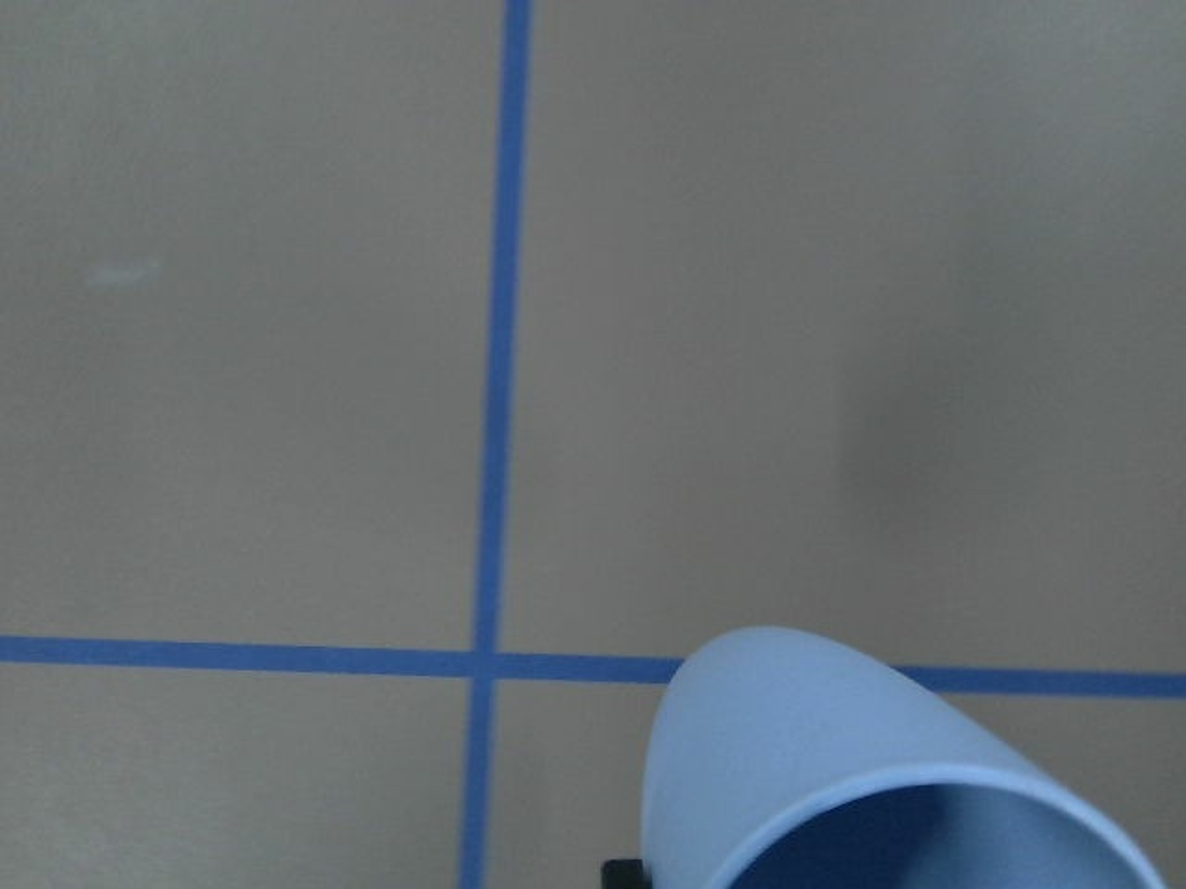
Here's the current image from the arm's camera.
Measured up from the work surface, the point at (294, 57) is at 0 mm.
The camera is 326 mm above the work surface.
